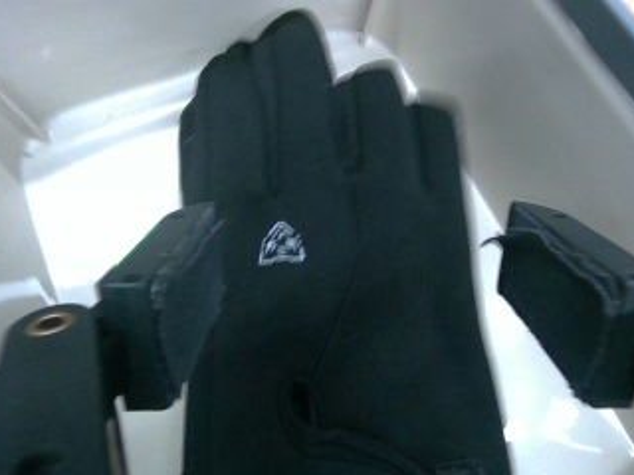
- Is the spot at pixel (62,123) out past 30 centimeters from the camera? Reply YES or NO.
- NO
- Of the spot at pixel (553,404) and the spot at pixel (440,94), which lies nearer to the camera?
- the spot at pixel (553,404)
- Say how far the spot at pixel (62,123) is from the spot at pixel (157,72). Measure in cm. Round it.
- 5 centimeters
